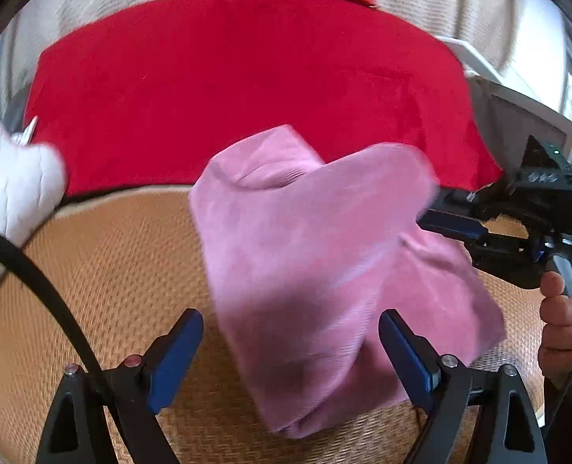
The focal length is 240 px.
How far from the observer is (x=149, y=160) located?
17.50 inches

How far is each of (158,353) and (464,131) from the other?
84.6cm

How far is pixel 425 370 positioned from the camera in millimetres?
67

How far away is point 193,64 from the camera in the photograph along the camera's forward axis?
442 millimetres

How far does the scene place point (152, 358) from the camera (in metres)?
0.07

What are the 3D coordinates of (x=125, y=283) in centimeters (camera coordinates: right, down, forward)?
(-18.6, 5.6, 22.9)

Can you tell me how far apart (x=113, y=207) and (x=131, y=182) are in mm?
108

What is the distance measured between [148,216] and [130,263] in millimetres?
101

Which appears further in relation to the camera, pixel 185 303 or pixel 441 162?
pixel 441 162

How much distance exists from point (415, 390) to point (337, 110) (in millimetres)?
553

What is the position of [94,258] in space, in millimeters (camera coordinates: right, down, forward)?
(-261, 32, 251)

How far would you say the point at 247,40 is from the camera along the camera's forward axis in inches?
17.85

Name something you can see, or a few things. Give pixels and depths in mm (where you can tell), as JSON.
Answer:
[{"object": "bumpy woven mat", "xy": [106, 282], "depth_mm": 226}, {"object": "soft pink sweater", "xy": [330, 274]}]

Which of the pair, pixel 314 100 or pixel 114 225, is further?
pixel 314 100

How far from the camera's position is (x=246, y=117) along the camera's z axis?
47.4 cm

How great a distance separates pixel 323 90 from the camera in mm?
490

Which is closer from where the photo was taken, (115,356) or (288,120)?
(115,356)

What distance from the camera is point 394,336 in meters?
0.10
